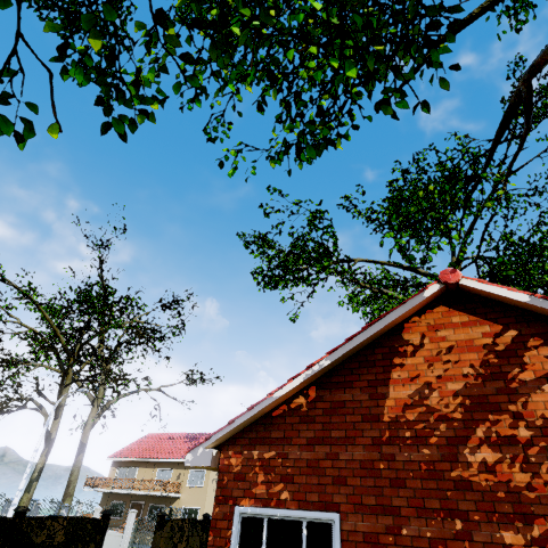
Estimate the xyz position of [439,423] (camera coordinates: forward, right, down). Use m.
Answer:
(6.41, 2.88, 2.55)

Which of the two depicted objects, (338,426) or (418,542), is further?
(338,426)

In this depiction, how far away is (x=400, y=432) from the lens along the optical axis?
21.7ft

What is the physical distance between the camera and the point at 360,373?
24.4 feet

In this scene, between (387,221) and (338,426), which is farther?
(387,221)

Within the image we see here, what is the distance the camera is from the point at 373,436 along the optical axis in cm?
677

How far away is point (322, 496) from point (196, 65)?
26.0ft

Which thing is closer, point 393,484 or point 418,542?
point 418,542

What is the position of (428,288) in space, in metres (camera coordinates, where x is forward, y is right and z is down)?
(7.34, 3.18, 0.28)

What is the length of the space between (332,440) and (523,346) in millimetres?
3839

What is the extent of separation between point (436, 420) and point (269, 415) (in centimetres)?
325

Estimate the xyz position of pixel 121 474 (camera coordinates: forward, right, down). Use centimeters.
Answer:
(4416, -1704, 2237)

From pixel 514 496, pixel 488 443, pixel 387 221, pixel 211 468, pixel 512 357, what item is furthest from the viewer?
pixel 387 221

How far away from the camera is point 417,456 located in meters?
6.33

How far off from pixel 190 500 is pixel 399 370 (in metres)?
37.3

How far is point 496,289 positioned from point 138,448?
151 ft

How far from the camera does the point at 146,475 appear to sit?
40.6 m

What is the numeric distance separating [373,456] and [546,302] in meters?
4.09

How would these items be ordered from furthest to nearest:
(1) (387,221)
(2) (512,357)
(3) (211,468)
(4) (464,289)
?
(1) (387,221)
(3) (211,468)
(4) (464,289)
(2) (512,357)

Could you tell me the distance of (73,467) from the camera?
4244 cm

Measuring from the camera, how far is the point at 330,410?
7.33 m

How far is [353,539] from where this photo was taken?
619cm

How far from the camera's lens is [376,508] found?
6.24m
